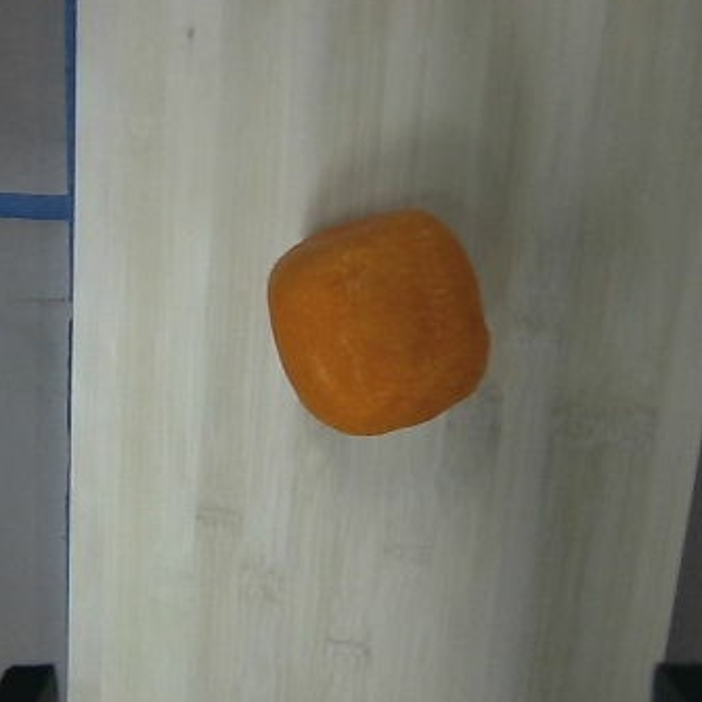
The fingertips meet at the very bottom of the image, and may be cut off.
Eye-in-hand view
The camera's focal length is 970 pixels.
* **the orange left or right of hand:** right
* **range to the orange:** 30.0cm
